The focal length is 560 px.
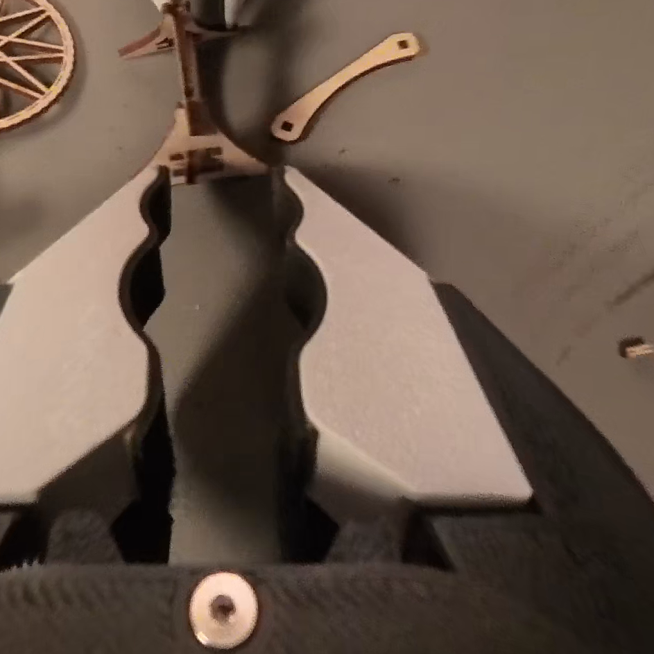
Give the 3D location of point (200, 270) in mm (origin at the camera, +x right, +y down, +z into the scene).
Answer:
(-36, -16, 152)

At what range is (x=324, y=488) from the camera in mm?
79

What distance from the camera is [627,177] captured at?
0.17 m

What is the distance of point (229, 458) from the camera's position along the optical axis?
0.14 m

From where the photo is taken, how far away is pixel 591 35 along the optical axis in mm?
183

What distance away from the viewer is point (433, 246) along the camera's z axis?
162mm

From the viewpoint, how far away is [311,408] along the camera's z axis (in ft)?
0.25

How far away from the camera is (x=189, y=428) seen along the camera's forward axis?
14.4 centimetres

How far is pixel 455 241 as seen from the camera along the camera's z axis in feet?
0.54

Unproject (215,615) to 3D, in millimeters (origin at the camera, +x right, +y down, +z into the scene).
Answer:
(-11, 26, 57)

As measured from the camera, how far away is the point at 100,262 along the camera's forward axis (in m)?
0.09
